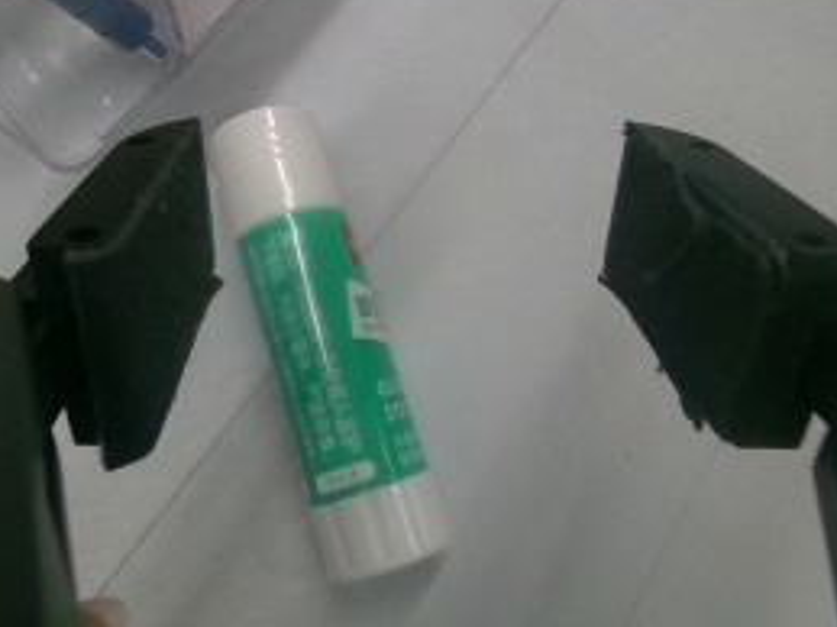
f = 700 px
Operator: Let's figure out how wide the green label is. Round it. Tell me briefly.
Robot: Probably around 2 cm.
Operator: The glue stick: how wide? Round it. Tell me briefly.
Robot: 2 cm or so.
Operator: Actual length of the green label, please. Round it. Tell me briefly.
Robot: 6 cm, roughly.
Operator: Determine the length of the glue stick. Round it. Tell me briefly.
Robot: 9 cm, roughly.
